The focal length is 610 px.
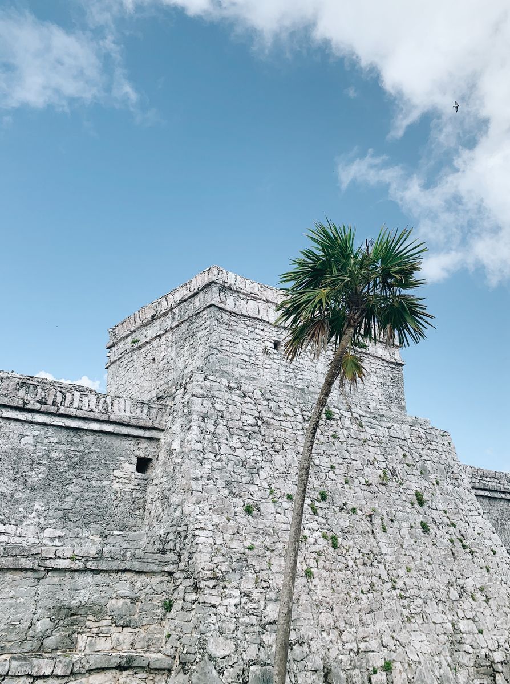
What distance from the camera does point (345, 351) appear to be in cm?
969

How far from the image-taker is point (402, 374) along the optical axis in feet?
53.6

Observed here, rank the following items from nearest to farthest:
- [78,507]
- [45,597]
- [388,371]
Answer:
1. [45,597]
2. [78,507]
3. [388,371]

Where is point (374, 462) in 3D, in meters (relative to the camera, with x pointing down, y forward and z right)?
(2.56, 12.95, 2.53)

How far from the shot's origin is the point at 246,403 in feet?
38.8

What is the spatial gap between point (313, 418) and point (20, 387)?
16.9 feet

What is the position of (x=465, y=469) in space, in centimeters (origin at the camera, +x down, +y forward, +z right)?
(325, 1553, 534)

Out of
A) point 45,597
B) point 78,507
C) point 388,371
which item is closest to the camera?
point 45,597

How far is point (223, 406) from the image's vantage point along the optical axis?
11484 mm

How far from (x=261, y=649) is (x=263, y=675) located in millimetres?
346

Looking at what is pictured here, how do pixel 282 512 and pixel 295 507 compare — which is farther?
pixel 282 512

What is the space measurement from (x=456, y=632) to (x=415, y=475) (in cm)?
328

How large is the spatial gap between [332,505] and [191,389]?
345 cm

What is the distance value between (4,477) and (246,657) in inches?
187

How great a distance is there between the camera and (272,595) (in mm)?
9633

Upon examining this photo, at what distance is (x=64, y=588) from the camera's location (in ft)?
28.2

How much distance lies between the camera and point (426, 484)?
13.6 metres

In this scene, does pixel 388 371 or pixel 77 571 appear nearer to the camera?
pixel 77 571

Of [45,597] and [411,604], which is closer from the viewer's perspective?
[45,597]

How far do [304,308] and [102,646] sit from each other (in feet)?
19.1

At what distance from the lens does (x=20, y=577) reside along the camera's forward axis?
834 cm

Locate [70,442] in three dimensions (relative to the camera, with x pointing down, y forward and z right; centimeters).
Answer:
(178, 1079, -326)

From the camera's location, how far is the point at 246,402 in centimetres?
1184
